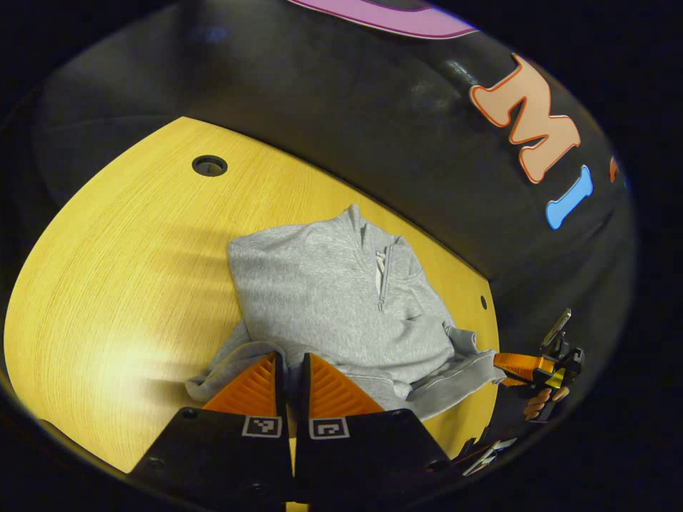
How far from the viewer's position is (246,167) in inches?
12.25

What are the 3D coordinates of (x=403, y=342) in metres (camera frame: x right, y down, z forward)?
(0.093, 0.137, 0.297)

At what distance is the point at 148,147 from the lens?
21.6cm

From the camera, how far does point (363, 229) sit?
1.165 feet

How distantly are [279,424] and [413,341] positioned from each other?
0.293 m

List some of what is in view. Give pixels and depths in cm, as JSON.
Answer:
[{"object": "grey quarter-zip sweatshirt", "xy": [332, 299], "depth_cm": 26.1}, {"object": "yellow wooden table", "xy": [126, 284], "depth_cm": 14.3}]

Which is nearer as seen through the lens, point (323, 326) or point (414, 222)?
point (323, 326)

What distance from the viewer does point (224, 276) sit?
0.702ft

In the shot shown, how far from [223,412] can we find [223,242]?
21.0 cm

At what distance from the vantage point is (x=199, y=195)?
0.240 m

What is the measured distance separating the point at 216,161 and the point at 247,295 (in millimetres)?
243

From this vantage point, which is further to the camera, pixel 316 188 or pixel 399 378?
pixel 316 188

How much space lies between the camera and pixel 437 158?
1.144 ft

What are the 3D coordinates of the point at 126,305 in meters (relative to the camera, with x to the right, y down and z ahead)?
(-0.194, 0.053, 0.135)

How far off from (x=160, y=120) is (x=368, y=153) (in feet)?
1.217

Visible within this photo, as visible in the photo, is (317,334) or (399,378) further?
(399,378)

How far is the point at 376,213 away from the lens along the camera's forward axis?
1.480ft

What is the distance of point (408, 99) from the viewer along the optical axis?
252 millimetres
